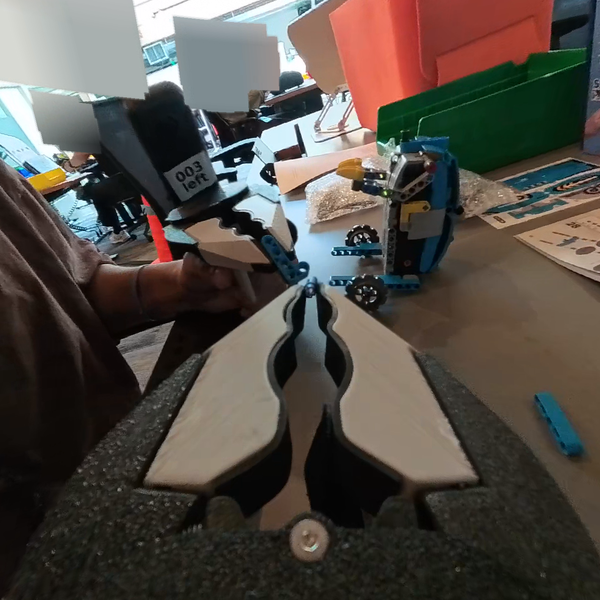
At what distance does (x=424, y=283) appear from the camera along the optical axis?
1.112 feet

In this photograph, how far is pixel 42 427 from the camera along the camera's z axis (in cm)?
26.8

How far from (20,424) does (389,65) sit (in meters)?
0.79

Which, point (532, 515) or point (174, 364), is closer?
point (532, 515)

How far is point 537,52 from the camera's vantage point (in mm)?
636

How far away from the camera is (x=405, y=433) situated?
7.0cm

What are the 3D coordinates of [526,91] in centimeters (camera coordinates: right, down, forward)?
(29.7, -26.7, 45.2)

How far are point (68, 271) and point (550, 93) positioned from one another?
616 millimetres

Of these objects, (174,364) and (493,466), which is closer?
(493,466)

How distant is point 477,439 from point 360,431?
24 mm

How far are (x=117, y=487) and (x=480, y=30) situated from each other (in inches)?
31.76

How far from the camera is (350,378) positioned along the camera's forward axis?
0.282ft

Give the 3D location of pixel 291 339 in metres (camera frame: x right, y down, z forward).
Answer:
(-0.002, 0.013, 0.103)

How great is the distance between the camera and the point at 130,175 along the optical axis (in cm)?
119.7

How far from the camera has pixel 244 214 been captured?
0.834 feet

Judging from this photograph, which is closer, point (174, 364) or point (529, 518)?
point (529, 518)

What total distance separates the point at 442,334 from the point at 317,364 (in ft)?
0.35

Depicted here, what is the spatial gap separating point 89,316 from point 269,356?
0.32 metres

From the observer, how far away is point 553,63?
0.56m

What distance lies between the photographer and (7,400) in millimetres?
246

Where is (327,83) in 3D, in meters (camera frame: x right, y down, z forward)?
(0.101, -0.733, 1.229)
